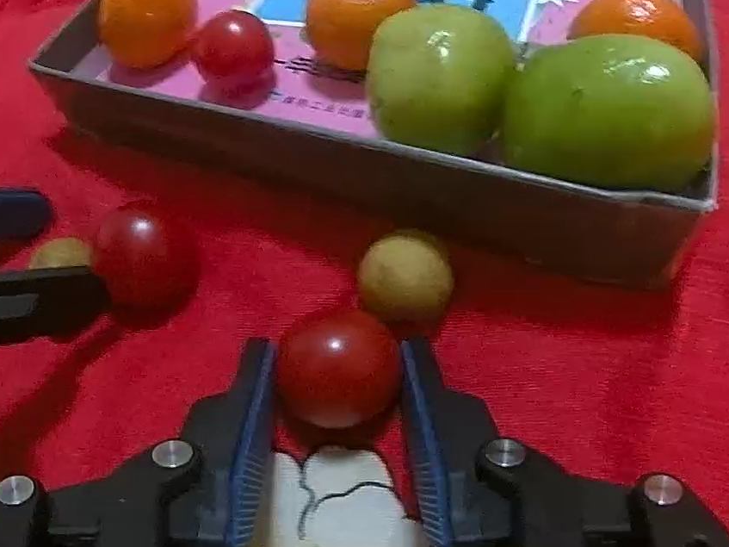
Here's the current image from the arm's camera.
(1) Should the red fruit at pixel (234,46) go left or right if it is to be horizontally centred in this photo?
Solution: Right
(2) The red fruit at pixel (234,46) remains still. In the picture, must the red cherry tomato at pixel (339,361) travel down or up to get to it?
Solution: Up
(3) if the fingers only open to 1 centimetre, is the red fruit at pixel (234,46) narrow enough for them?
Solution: No
